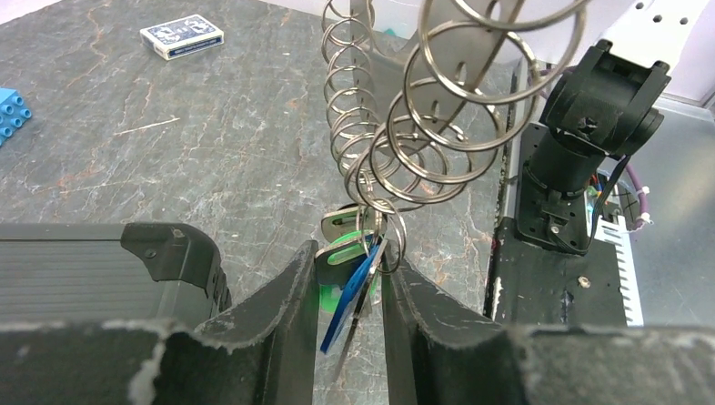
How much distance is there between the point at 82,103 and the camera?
44.7cm

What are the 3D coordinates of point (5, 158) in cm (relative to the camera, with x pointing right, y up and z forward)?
(-34.4, 4.3, 37.8)

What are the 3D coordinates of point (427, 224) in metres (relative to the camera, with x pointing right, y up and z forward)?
(0.068, -0.021, 0.386)

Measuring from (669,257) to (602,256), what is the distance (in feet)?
0.249

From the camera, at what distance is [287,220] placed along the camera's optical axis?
1.209ft

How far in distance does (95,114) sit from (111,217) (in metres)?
0.163

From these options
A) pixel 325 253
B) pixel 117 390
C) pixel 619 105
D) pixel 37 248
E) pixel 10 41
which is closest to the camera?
pixel 117 390

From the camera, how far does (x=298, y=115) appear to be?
47.8 cm

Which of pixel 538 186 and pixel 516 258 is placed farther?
pixel 538 186

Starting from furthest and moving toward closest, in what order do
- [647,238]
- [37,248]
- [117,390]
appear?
[647,238] → [37,248] → [117,390]

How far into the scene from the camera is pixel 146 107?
0.455 metres

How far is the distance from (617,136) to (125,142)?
0.474 meters

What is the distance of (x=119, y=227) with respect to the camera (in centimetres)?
22.8

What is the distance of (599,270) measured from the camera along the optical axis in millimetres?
366

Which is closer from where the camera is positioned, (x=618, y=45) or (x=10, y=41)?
(x=618, y=45)

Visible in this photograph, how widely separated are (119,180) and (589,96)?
1.429 feet

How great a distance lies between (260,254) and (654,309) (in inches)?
13.82

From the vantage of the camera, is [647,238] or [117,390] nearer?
[117,390]

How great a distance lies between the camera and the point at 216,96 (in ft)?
1.593

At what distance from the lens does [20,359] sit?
3.2cm

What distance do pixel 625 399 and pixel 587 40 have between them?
719 mm

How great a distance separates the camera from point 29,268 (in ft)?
0.665

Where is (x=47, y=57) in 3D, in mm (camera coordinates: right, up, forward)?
(-400, 187, 499)
